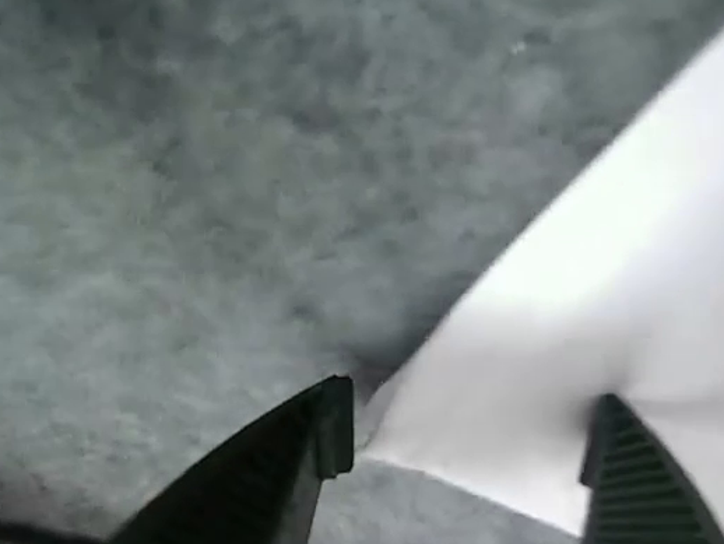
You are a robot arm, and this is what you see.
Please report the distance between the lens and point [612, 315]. Approx. 10.0 centimetres.
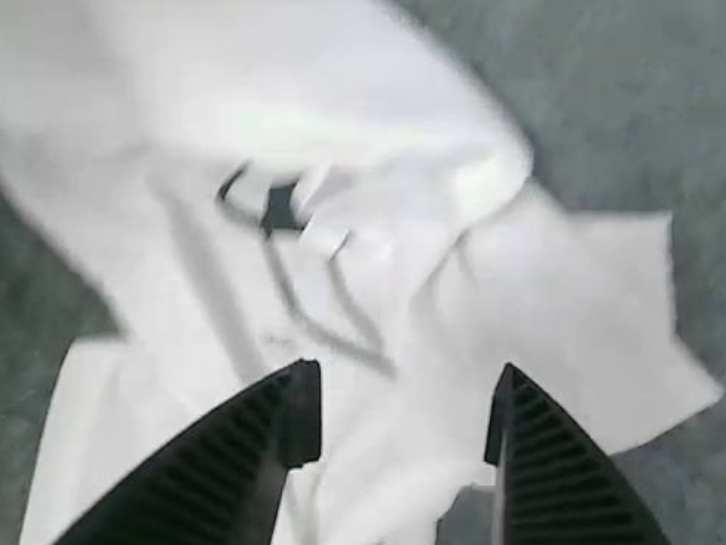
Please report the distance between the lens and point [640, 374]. Approx. 27.1 centimetres.
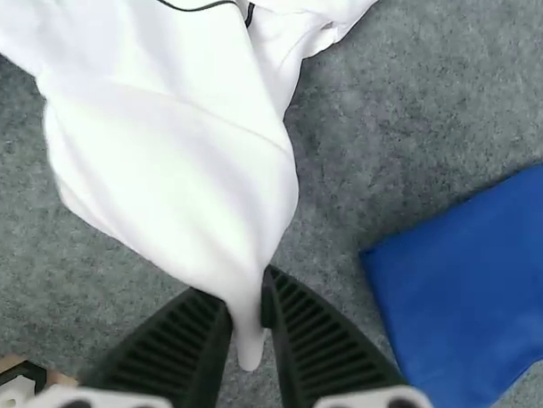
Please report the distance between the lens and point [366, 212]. Approx. 27.0 centimetres.
